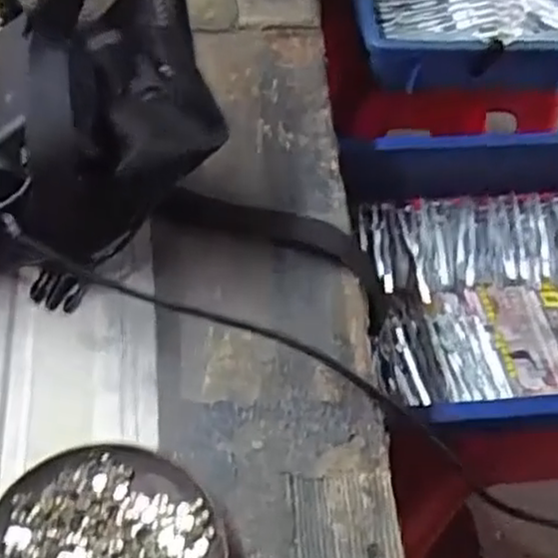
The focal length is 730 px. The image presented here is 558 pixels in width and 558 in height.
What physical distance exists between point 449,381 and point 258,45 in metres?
0.320

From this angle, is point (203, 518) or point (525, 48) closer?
point (203, 518)

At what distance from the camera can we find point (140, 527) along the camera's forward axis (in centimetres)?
35.9

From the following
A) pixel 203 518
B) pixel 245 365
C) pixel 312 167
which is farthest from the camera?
pixel 312 167

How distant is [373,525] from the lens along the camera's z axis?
0.387 m

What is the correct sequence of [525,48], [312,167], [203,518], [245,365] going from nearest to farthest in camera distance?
[203,518], [245,365], [312,167], [525,48]

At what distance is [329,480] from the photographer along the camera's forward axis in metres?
0.395

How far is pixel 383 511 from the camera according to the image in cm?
39.0

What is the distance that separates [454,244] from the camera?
0.699 metres

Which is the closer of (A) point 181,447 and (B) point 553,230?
(A) point 181,447

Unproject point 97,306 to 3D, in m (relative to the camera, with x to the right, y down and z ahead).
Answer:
(-0.113, 0.018, 0.444)

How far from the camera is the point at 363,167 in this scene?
692 mm

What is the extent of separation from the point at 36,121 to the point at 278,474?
0.781ft

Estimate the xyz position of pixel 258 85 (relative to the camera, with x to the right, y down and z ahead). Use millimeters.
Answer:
(-17, -151, 570)

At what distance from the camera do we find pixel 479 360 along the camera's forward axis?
0.620m

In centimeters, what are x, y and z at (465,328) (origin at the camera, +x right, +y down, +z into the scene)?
(15.9, 4.3, 64.0)

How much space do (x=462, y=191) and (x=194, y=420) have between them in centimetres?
43.0

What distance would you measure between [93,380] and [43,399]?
0.030 meters

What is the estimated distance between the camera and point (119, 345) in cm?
43.0

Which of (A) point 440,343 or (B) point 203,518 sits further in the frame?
(A) point 440,343

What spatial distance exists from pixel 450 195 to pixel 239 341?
14.36 inches

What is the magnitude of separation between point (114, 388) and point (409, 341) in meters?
0.293

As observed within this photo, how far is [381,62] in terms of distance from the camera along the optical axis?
78.1 cm
